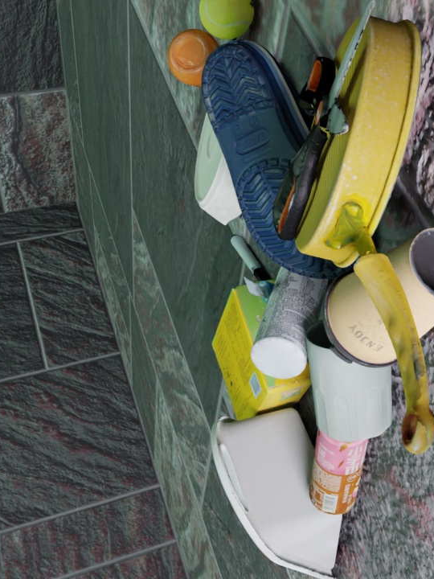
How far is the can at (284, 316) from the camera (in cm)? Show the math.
Edges: (300, 275), (271, 377)
True span ≈ 11.5 cm
Span in pixels = √((300 − 271)² + (377 − 275)²) = 106 px
Focal length ≈ 740 px
Distance = focal length × true span / span in pixels = 740 × 11.5 / 106 = 80.3 cm
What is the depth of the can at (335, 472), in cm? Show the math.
Edges: (341, 441), (328, 513)
True span ≈ 8.5 cm
Span in pixels = √((341 − 328)² + (513 − 441)²) = 73 px
Distance = focal length × true span / span in pixels = 740 × 8.5 / 73 = 86.2 cm
